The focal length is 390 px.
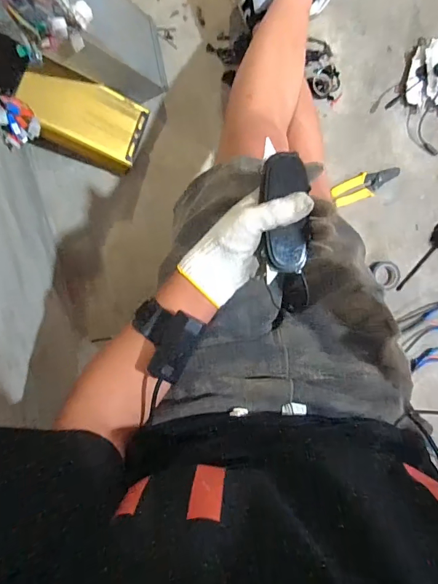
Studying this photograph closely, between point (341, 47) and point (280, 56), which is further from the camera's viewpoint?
point (341, 47)

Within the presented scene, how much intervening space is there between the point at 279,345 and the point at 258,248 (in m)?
0.111

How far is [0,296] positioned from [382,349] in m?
0.477

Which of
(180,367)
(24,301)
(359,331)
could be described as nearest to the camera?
(180,367)

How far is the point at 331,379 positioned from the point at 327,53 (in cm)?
72.1

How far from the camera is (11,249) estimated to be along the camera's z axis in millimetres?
548

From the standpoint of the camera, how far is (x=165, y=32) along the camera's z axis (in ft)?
2.559

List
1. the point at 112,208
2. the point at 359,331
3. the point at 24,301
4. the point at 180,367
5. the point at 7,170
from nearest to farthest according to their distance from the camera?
1. the point at 180,367
2. the point at 359,331
3. the point at 24,301
4. the point at 7,170
5. the point at 112,208

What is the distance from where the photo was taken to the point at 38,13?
475mm

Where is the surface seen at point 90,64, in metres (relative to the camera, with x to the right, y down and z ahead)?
(-0.203, -0.359, 0.615)

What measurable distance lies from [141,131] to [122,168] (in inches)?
3.03

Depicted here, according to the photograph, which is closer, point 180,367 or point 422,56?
point 180,367

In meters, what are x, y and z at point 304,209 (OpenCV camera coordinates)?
(0.086, -0.083, 0.391)

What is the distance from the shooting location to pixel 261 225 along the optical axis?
0.396 meters

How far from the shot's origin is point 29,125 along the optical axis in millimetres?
641

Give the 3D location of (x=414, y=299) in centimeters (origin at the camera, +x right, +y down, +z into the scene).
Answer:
(43.9, 1.6, 87.3)

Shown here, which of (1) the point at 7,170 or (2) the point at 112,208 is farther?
(2) the point at 112,208

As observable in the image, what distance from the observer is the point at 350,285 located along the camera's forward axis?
19.46 inches

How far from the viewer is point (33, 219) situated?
2.205 feet

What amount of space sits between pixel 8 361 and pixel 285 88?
55.0cm

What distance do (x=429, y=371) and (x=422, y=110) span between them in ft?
1.871

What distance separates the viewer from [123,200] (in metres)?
0.781

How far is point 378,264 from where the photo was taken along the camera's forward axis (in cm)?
83.9
